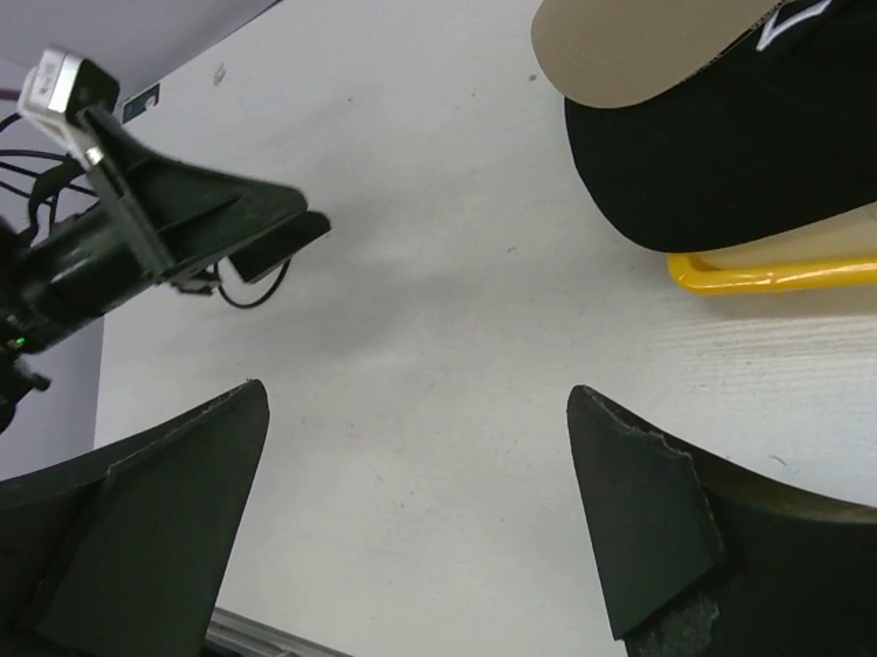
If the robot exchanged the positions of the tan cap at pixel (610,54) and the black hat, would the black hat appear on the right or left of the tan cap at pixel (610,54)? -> left
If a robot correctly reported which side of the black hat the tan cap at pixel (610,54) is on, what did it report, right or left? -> left
